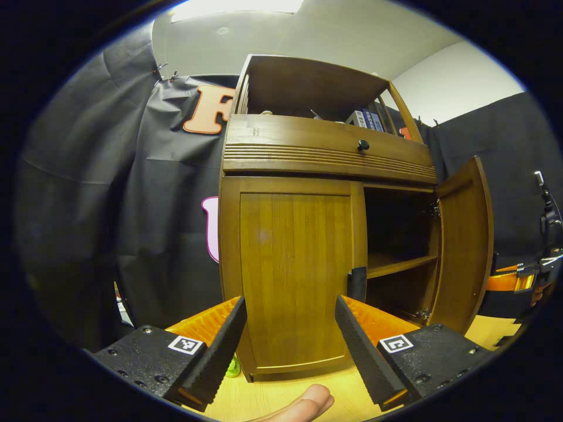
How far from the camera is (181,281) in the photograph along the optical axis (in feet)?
1.813

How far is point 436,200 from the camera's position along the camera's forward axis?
37.9cm

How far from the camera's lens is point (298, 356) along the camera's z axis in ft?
0.932

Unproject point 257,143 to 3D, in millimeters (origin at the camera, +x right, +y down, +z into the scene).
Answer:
(-44, -138, 318)

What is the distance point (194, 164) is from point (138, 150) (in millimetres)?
234

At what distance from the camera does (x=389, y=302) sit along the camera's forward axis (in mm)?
547

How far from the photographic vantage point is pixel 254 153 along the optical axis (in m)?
0.313

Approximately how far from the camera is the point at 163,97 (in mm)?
571

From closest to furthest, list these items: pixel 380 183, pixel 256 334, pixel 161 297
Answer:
pixel 256 334 < pixel 380 183 < pixel 161 297

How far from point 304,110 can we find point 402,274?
83.6 centimetres

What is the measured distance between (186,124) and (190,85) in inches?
11.67

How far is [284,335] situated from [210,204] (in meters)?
0.507

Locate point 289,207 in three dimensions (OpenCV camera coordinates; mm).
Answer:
(13, -6, 318)

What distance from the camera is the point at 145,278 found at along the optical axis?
47.8 cm

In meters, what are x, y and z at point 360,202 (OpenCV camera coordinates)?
(0.153, -0.019, 0.341)

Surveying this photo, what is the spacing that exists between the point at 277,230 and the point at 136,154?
573 millimetres

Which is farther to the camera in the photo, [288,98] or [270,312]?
[288,98]

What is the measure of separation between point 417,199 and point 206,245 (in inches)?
27.41

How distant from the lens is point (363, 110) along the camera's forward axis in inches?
23.66

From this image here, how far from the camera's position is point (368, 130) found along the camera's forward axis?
0.368m

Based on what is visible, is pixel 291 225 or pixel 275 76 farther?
pixel 275 76

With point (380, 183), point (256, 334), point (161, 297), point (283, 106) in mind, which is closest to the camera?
point (256, 334)

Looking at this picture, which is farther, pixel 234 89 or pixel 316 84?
pixel 234 89
